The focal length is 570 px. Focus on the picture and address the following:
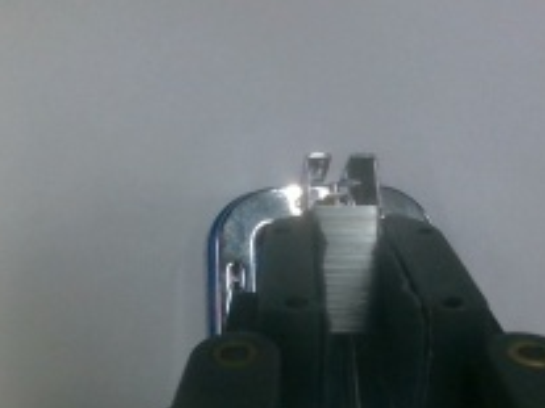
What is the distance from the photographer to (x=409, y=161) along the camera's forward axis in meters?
0.16

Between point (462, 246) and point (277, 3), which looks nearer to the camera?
point (462, 246)

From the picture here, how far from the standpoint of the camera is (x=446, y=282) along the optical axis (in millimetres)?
78

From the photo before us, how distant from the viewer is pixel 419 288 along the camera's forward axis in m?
0.08

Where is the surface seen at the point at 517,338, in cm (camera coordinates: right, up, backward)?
(3.1, -1.7, -6.9)

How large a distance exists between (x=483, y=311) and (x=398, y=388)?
0.02m

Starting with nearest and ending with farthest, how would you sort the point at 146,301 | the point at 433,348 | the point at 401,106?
1. the point at 433,348
2. the point at 146,301
3. the point at 401,106

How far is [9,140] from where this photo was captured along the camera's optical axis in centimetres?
16.0

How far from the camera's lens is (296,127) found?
16.4 cm

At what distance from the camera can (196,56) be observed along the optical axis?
0.17 meters

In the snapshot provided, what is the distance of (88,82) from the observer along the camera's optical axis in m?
0.17

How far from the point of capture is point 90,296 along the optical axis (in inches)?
5.63

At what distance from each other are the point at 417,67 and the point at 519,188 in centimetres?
4.8

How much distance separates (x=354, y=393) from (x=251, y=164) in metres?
0.08

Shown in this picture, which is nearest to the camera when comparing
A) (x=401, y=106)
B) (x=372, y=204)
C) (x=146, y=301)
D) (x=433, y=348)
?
(x=433, y=348)

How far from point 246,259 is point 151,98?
0.07m

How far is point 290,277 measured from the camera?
8.2 centimetres

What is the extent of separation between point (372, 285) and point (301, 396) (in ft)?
0.08

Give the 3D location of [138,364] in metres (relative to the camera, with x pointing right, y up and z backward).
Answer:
(-0.032, -0.039, -0.137)

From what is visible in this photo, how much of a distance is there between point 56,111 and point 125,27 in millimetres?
34

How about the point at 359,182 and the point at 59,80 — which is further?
the point at 59,80

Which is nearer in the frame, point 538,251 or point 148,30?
point 538,251

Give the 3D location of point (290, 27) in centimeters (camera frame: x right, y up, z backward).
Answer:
(0.6, 5.4, -17.8)
